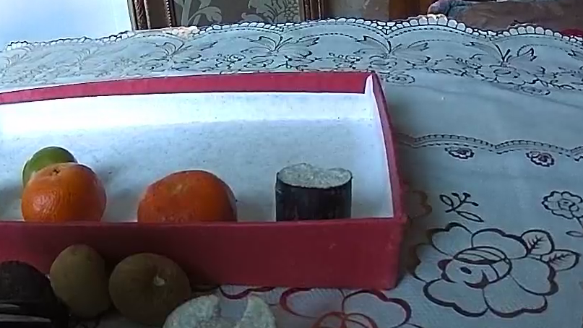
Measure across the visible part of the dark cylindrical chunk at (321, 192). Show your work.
True span: about 3.2 cm
Endpoints: (275, 192), (351, 192)
Apparent span = 351 - 275 = 76 px
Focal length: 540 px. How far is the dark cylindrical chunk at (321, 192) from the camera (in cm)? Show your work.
Depth = focal length * true span / apparent span = 540 * 3.2 / 76 = 22.7 cm
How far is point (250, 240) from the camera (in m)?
0.205
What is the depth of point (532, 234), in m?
0.224
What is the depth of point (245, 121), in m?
0.370
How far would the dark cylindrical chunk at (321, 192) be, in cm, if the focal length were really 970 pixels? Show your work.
Depth = focal length * true span / apparent span = 970 * 3.2 / 76 = 40.8 cm
